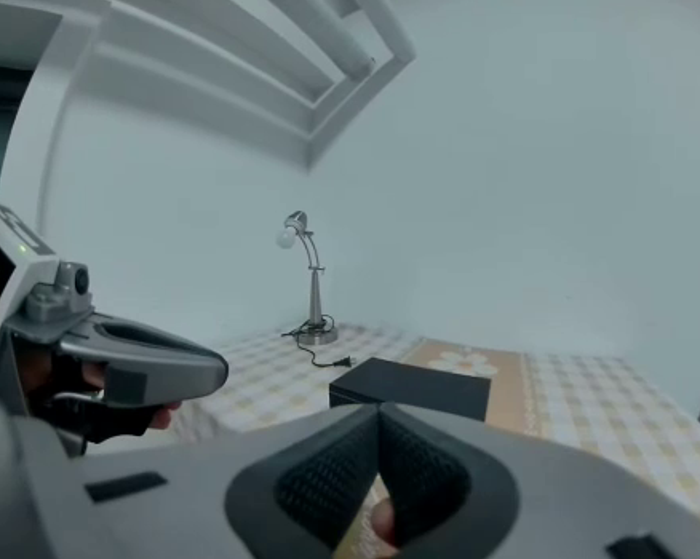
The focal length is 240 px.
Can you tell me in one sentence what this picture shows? A gripper's view of a table with a checked cloth, holding a dark box and a metal lamp, against pale walls, with another handheld gripper at the left.
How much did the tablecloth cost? I can't tell the tablecloth's price from a photo.
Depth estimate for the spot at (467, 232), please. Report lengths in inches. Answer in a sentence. Along the camera's viewing axis, the spot at (467, 232) is 27.8 inches out.
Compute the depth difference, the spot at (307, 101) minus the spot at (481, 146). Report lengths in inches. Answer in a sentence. The additional distance from the camera to the spot at (307, 101), beyond the spot at (481, 146), is 15.1 inches.
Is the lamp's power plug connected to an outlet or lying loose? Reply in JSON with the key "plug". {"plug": "lying loose"}
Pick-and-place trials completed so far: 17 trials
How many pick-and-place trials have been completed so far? So far, 17 trials have been completed.
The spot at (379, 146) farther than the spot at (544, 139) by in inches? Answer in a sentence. Along the optical axis, the spot at (379, 146) is offset behind the spot at (544, 139) by 12.8 inches.
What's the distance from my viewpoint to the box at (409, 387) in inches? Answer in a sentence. In camera coordinates, the box at (409, 387) has a depth of 11.8 inches.
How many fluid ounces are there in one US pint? One US pint is 16 US fluid ounces.
